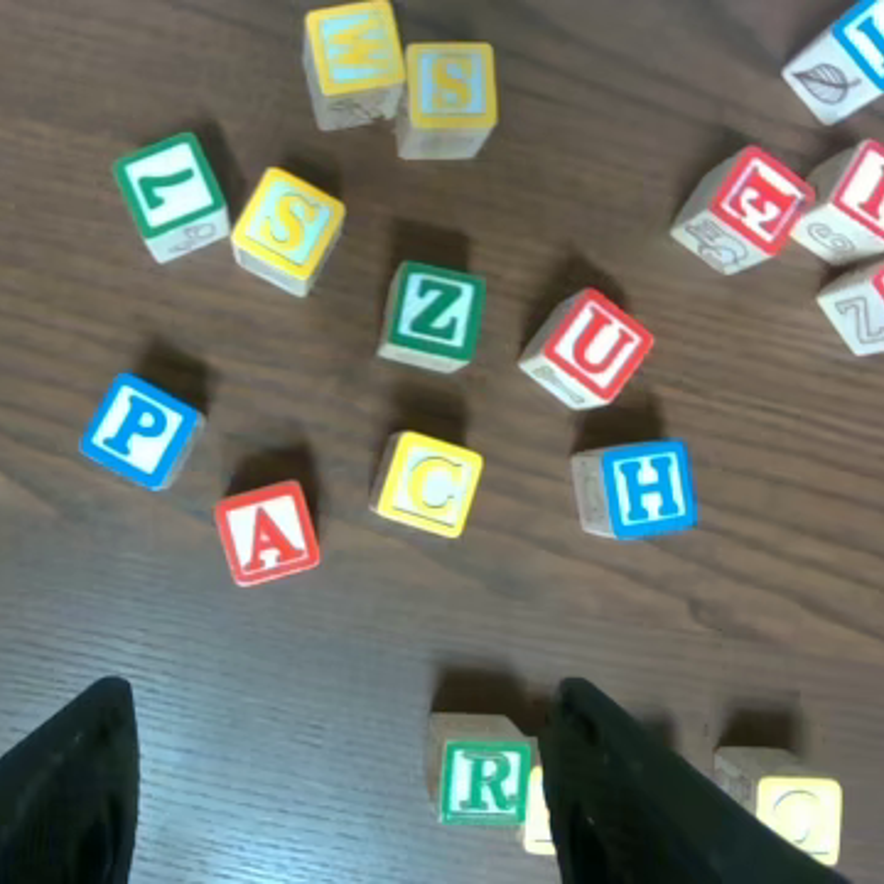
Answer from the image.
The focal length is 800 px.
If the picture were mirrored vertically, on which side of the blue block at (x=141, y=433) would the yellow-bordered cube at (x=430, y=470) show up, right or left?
right
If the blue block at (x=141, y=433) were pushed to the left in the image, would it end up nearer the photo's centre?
no
